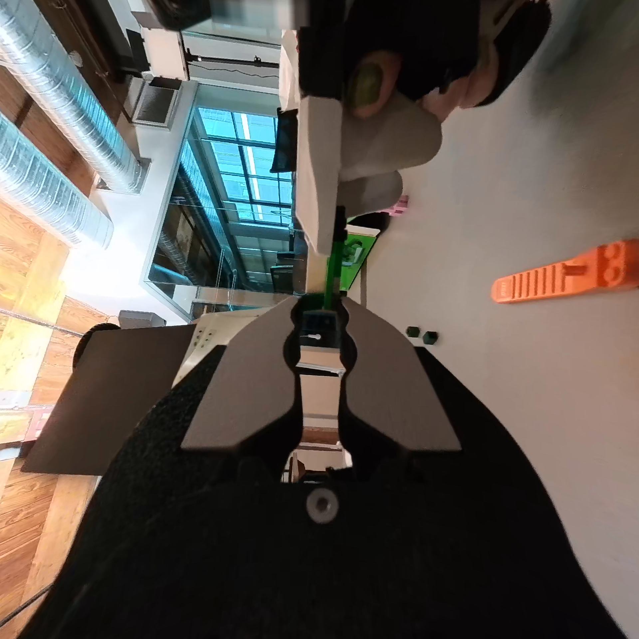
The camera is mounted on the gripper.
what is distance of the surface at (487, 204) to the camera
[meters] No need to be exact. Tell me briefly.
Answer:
That's 0.2 metres.
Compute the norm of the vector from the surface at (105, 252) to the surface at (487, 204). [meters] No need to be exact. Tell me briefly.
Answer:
Roughly 3.5 metres in a straight line.
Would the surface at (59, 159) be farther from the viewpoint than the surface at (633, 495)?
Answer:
Yes.
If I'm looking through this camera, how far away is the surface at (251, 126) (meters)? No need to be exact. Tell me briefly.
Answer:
It's 4.4 metres away.
